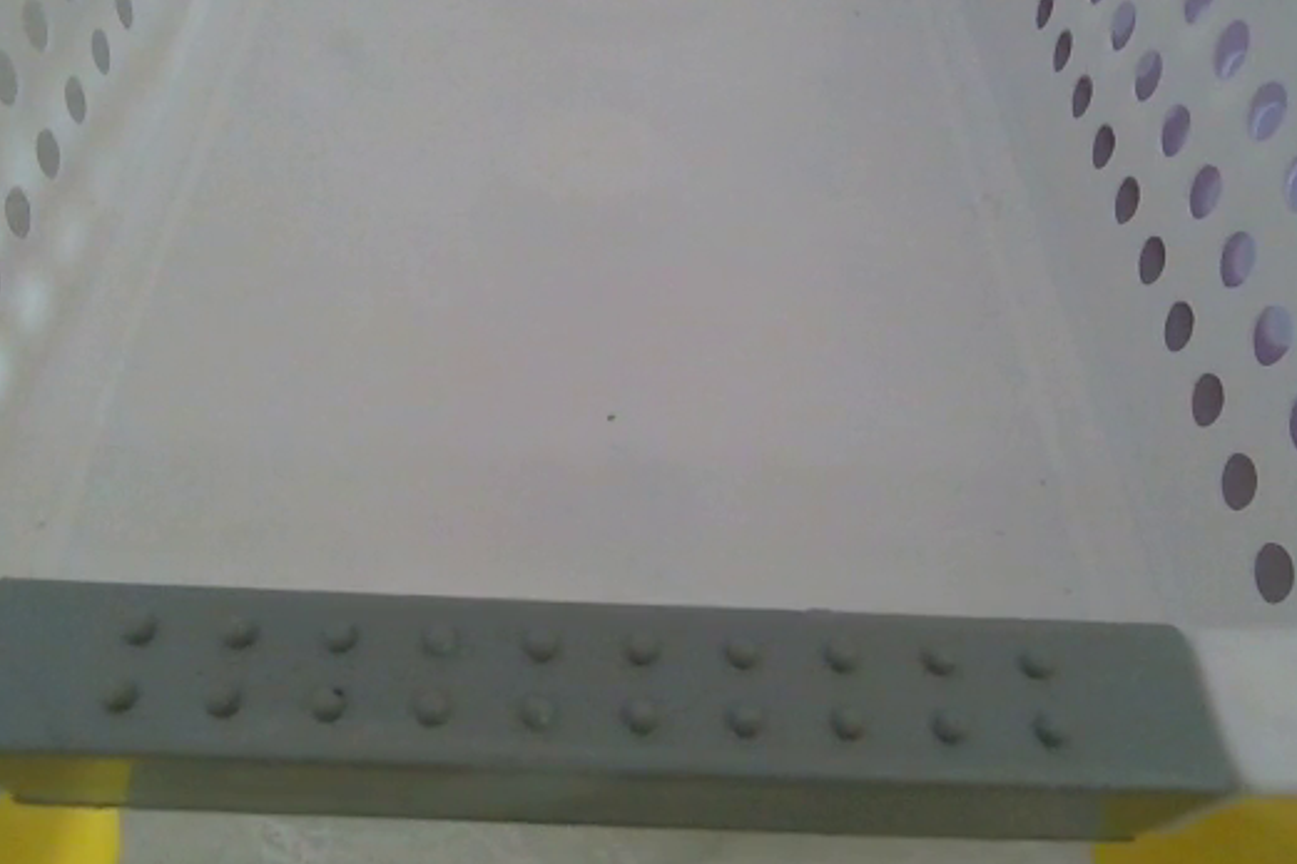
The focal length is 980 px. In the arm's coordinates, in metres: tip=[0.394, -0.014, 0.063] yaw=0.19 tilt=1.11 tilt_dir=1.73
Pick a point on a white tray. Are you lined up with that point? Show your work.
White tray: at (633, 202)
Going straight down, the gripper lands at: (601, 799)
Gap right in the picture: about 0.010 m
Gap up in the picture: about 0.128 m
Picture right, in the arm's axes = (cos(yaw), sin(yaw)) = (cos(0.19), sin(0.19)) = (0.982, 0.189)
Picture up, in the arm's axes = (-sin(yaw), cos(yaw)) = (-0.189, 0.982)
Move = gap right * picture right + gap up * picture up = 0.010 * (0.982, 0.189) + 0.128 * (-0.189, 0.982) = (-0.014, 0.128) m
Goal = tip + move = (0.394, -0.014) + (-0.014, 0.128) = (0.380, 0.114) m
Distance to move = sqrt((-0.014)^2 + 0.128^2) = 0.129 m
Lined up (within 0.02 m)? 0.129 >= 0.02, so no
